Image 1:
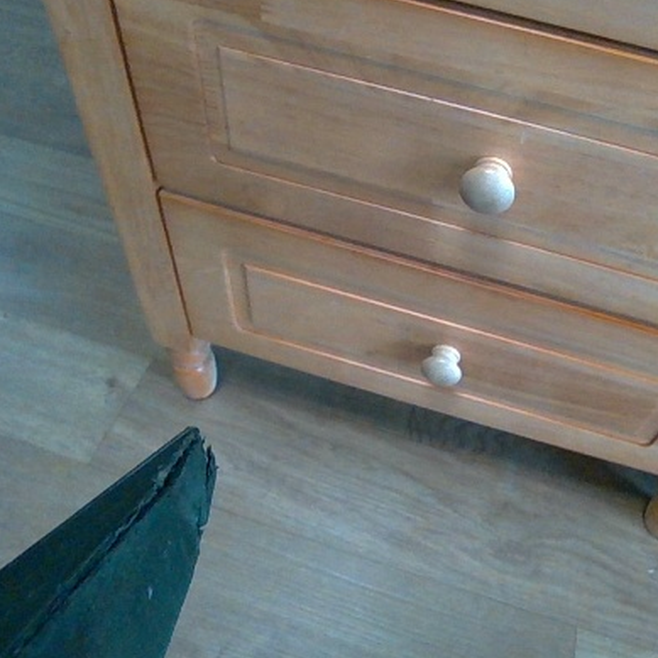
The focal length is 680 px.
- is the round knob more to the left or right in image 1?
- right
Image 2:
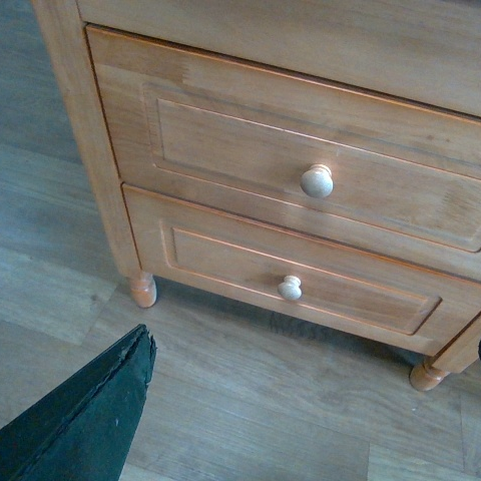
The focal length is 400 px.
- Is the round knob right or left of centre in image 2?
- right
